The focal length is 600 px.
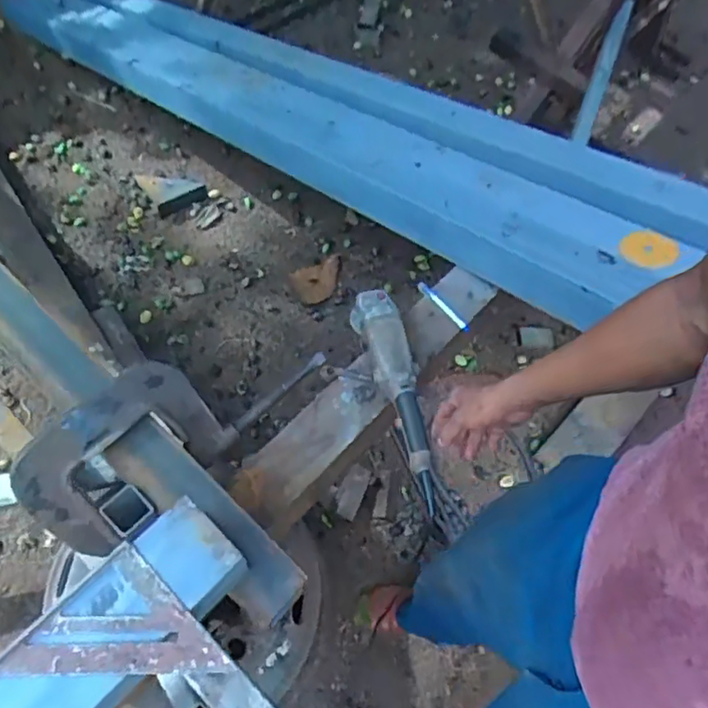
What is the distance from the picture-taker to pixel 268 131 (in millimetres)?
1423

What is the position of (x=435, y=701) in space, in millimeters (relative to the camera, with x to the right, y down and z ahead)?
(166, 708, 1242)

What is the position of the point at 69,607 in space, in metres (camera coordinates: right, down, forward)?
(-0.298, 0.265, 0.619)

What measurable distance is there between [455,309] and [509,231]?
0.169 meters

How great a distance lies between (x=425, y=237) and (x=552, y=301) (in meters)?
0.272

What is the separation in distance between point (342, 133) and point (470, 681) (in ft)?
3.917

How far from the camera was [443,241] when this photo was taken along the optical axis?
1.173m

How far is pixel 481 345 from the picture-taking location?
5.403ft

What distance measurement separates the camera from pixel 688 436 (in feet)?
0.973

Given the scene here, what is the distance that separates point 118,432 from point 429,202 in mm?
718

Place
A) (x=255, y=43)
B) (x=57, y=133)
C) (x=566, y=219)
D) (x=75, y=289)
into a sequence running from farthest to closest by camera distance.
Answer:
(x=57, y=133) > (x=255, y=43) > (x=75, y=289) > (x=566, y=219)

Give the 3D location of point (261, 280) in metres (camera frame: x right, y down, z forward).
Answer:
(-0.261, -0.208, 1.682)

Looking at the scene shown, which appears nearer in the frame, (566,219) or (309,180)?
(566,219)

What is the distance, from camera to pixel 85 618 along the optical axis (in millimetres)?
614

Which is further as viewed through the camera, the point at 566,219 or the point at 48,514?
the point at 566,219

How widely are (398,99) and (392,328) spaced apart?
26.56 inches

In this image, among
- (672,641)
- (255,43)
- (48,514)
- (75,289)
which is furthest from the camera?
(255,43)

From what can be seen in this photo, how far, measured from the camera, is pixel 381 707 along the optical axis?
1.225m

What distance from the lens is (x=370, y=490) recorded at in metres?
1.413

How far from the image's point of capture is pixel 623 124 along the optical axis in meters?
2.221

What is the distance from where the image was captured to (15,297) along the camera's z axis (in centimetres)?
89.1

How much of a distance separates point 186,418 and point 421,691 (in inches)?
32.25
